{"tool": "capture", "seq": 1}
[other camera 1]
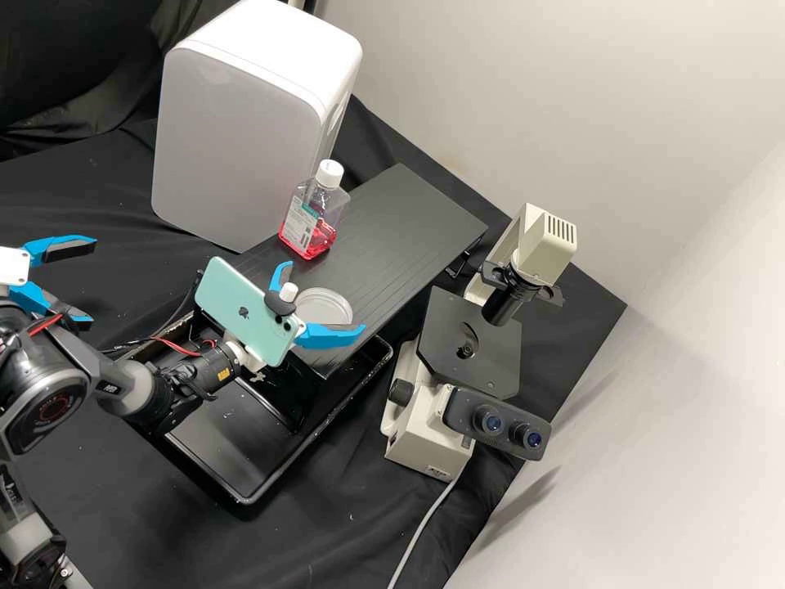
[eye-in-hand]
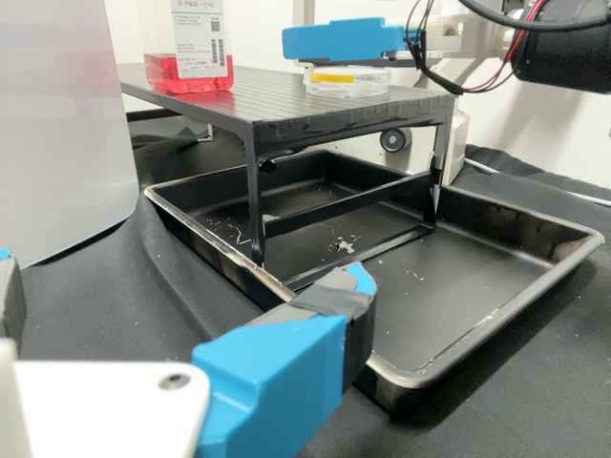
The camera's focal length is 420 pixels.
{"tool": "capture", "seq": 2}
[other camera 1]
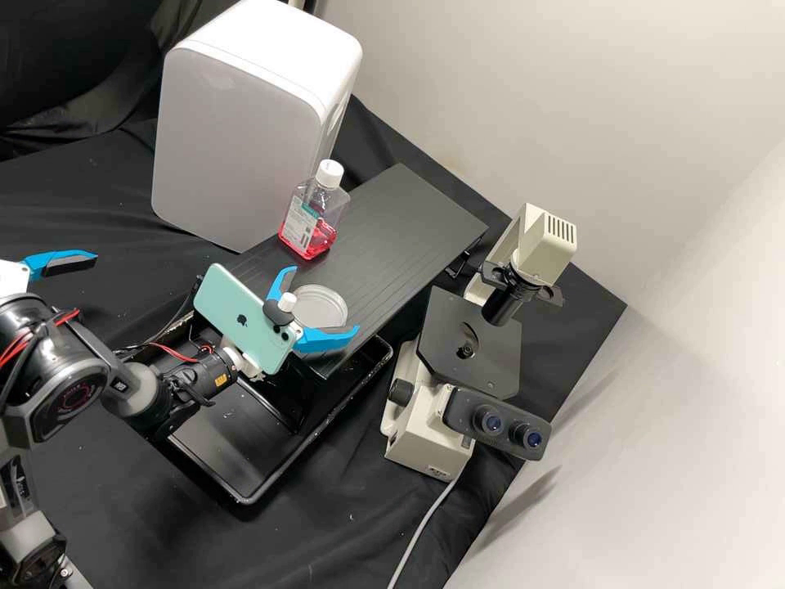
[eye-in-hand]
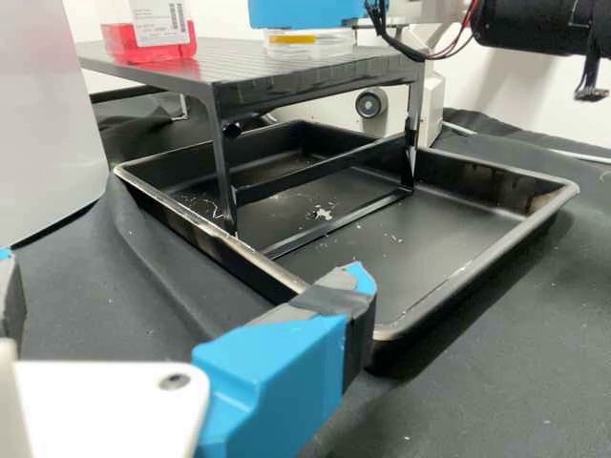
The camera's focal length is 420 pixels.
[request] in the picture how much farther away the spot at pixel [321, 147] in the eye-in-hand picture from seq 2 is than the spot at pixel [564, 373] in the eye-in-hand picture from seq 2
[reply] 36.0cm
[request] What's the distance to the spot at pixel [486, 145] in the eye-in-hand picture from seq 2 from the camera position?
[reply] 62.4cm
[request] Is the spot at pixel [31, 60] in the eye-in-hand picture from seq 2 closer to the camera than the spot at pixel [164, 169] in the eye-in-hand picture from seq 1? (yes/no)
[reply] yes
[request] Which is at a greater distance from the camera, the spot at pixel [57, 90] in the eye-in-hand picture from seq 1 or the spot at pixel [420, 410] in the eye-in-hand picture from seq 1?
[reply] the spot at pixel [57, 90] in the eye-in-hand picture from seq 1
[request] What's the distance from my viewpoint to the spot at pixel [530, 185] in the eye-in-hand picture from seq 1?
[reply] 61.4cm
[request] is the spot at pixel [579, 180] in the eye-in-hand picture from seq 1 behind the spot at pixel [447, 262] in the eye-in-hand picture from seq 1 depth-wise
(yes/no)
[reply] yes
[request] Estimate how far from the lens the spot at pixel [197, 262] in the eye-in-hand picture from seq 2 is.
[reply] 37.6cm
